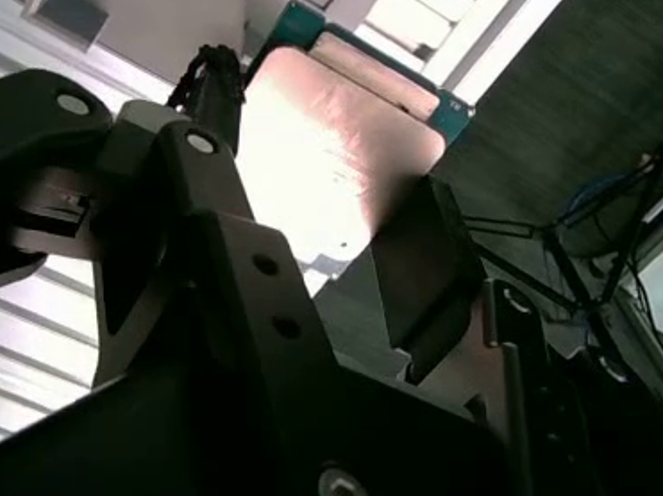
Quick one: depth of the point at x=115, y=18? Roughly 0.335 metres
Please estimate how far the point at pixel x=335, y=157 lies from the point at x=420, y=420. Roughly 0.072 metres
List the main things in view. Black gripper, pale panel with teal-edged end, dark floor, black metal stand, white slatted surface
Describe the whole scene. A black mechanical gripper fills much of the foreground, with a brightly lit, pale pinkish panel with teal edging beyond its fingers. A dark floor and a thin black frame or stand appear on the right, while white slatted surfaces show on the left. The picture is tilted, with strong contrast between overexposed and dark areas.
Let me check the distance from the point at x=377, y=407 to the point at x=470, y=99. Roughly 0.317 metres
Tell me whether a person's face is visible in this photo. No, no face is visible.
